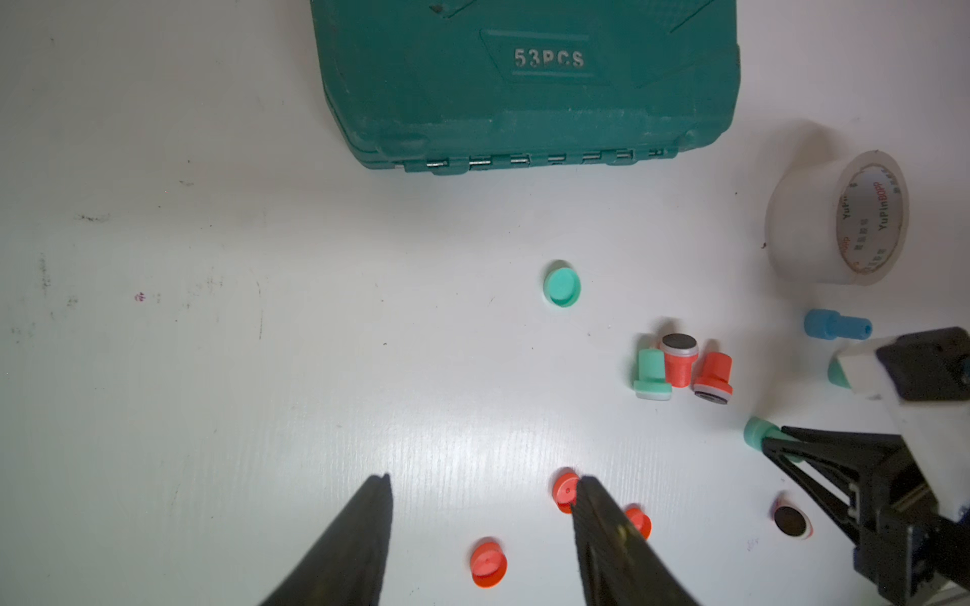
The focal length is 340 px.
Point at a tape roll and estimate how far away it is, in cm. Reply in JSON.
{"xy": [835, 219], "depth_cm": 25.5}
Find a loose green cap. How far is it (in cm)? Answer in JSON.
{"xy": [561, 286], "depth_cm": 24.3}
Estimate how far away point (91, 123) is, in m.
0.168
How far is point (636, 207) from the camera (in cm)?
25.9
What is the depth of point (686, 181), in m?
0.270
